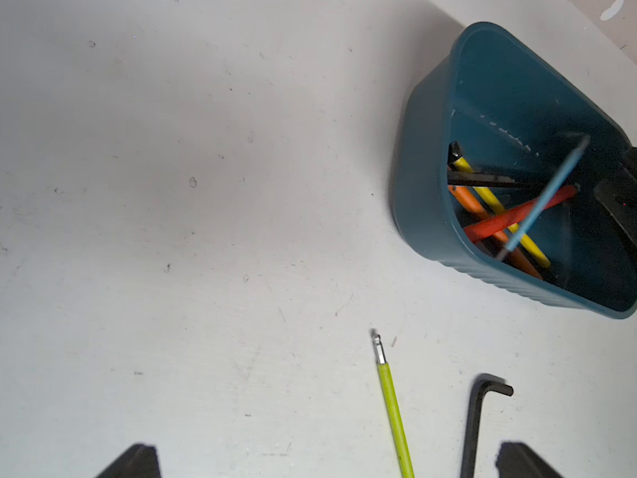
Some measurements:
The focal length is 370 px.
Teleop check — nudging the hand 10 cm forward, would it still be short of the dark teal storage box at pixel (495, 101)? yes
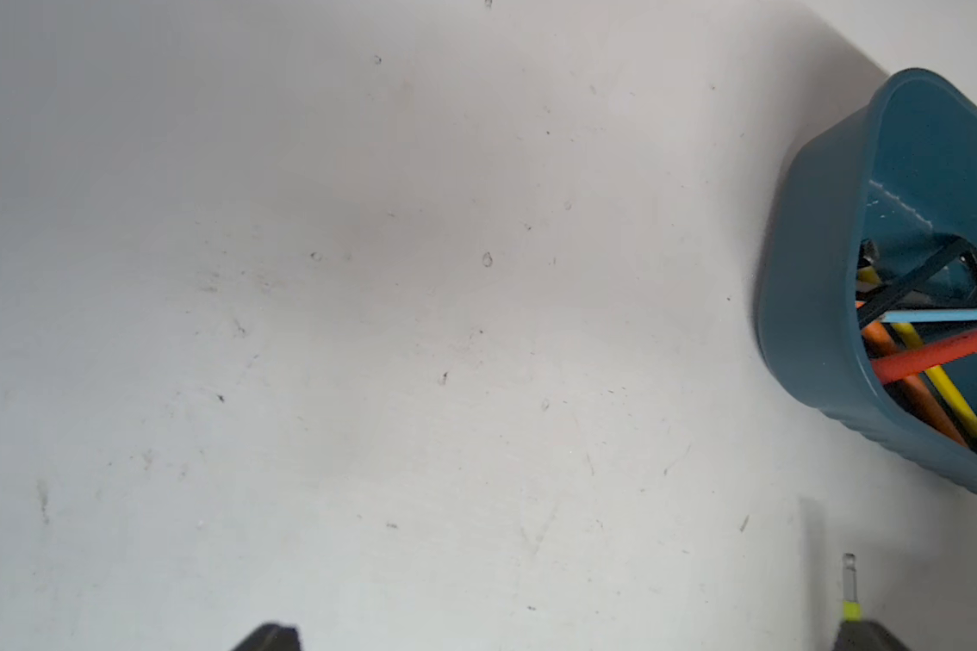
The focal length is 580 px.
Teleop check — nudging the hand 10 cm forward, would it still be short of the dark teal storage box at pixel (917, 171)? yes
